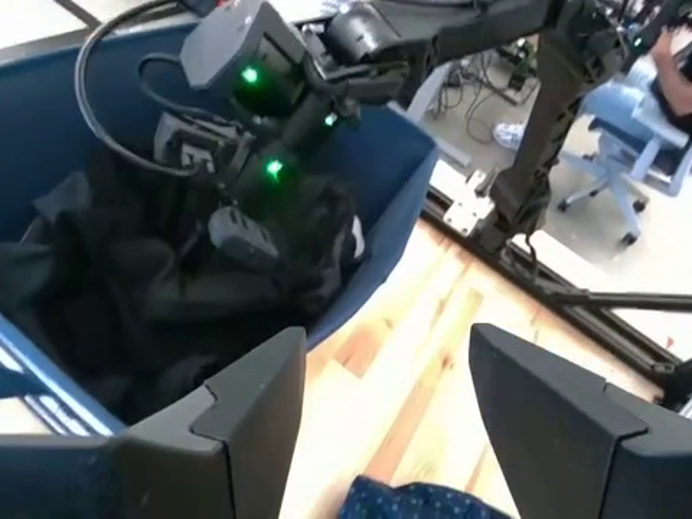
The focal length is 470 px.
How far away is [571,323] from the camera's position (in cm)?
79.5

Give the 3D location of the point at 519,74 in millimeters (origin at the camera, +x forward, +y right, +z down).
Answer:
(3455, 1281, -1367)

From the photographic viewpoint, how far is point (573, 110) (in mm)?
518

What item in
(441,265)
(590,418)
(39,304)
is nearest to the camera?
(590,418)

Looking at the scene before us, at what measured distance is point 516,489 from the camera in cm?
8.4

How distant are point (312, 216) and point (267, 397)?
1.099 feet

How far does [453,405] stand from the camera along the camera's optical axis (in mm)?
609

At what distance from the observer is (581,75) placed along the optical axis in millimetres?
459

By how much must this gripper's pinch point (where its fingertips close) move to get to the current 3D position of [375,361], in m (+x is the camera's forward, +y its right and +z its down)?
(0.496, 0.029, 0.112)

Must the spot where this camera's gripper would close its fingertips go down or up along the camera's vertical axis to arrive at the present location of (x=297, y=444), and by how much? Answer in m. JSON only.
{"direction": "down", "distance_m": 0.181}

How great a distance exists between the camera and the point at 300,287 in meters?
0.394

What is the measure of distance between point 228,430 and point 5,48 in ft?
8.433

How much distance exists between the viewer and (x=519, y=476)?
8.2 centimetres

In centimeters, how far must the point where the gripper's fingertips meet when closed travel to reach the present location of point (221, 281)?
28.8

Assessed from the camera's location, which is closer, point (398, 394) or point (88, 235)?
point (88, 235)

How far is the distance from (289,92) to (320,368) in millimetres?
342

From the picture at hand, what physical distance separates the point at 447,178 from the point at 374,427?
520 millimetres

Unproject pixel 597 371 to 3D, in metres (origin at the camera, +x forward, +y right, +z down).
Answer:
(0.753, 0.407, 0.181)

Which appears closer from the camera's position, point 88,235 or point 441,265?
point 88,235

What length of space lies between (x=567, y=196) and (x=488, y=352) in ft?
9.978

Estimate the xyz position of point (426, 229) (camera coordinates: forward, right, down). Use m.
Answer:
(0.804, 0.137, -0.050)

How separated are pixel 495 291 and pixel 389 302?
20.8cm

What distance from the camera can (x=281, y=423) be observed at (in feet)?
0.268

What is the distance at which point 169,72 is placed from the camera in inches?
17.00

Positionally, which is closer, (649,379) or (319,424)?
(319,424)

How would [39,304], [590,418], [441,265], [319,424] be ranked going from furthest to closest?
1. [441,265]
2. [319,424]
3. [39,304]
4. [590,418]

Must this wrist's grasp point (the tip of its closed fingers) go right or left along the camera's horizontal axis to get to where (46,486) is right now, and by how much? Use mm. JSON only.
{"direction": "left", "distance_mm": 32}
